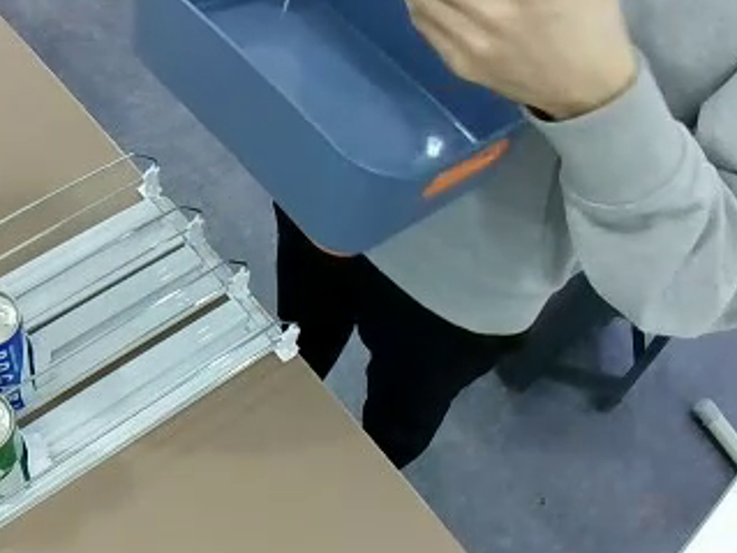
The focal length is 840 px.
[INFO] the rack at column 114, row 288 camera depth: 77.2cm
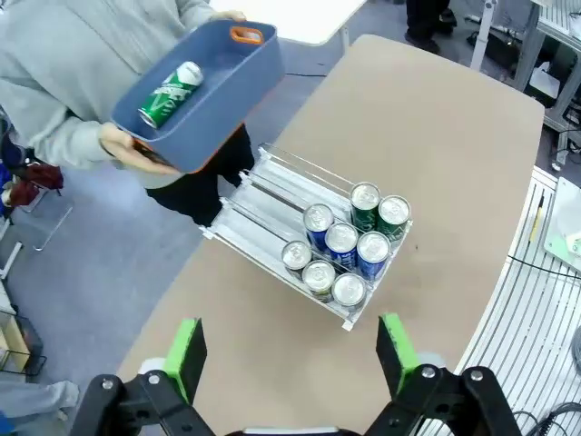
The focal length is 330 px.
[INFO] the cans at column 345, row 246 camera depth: 50.6cm
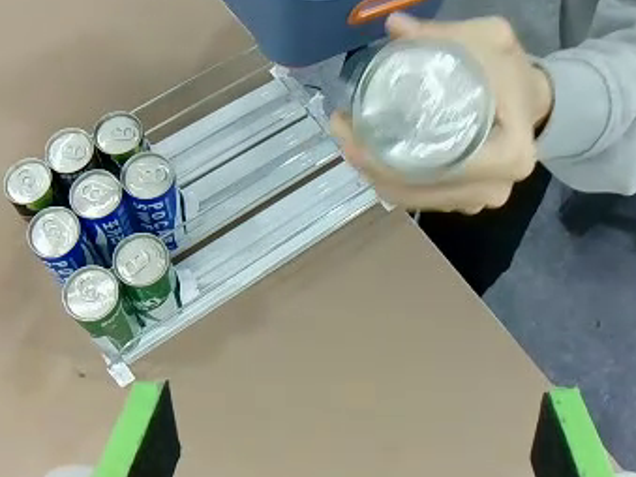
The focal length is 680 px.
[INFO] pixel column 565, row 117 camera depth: 40.8cm
